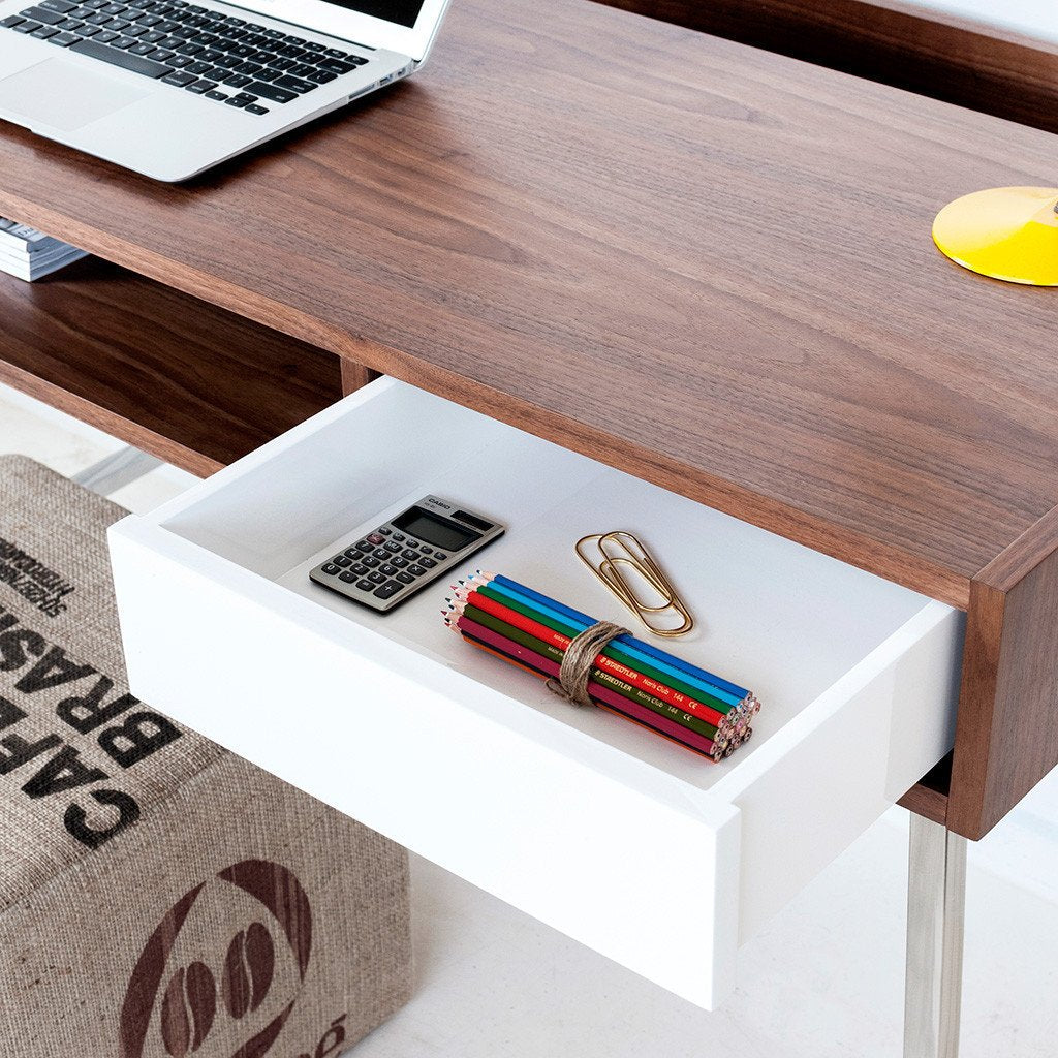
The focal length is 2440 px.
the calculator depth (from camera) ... 1.4 m
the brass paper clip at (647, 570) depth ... 1.3 m
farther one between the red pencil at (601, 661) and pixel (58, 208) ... pixel (58, 208)
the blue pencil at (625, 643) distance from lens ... 1.2 m
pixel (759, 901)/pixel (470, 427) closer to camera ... pixel (759, 901)
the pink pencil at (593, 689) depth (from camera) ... 1.2 m
